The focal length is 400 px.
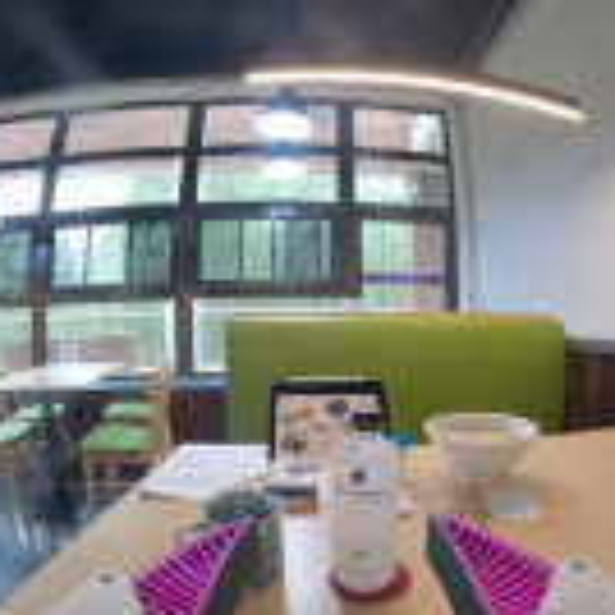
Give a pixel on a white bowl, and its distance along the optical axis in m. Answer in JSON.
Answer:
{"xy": [484, 452], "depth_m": 0.538}

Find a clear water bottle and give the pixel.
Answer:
(364, 511)

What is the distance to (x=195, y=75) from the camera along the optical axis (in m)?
3.080

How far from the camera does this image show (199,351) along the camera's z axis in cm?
331.5

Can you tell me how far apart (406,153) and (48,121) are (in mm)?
3488

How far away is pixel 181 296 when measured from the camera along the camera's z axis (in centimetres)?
326.5

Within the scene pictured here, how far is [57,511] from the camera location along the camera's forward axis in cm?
190.9

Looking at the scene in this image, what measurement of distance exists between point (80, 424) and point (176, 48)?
3.202 meters

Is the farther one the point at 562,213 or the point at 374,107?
the point at 374,107

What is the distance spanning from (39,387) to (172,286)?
5.383 ft

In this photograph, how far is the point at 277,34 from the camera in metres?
2.688

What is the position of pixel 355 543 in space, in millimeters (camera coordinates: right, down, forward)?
(43, 229, 340)

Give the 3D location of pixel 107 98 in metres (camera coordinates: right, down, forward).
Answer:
(-1.866, -1.988, 2.961)

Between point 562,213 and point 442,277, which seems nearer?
point 562,213

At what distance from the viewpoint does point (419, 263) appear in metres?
3.469

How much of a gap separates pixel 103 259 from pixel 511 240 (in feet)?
10.464

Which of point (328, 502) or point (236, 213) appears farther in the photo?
point (236, 213)

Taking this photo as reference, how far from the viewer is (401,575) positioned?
1.166 feet

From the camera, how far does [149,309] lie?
3218 mm
